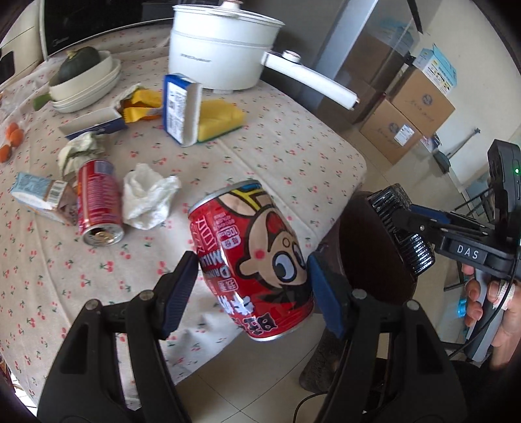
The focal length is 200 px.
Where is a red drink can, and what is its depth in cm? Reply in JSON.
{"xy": [252, 262], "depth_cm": 9.7}
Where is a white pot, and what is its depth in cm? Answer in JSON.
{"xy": [219, 46], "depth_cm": 26.6}
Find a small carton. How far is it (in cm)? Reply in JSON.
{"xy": [181, 93], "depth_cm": 19.7}
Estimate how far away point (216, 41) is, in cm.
25.6
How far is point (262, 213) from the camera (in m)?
0.11
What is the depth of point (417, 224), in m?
0.13
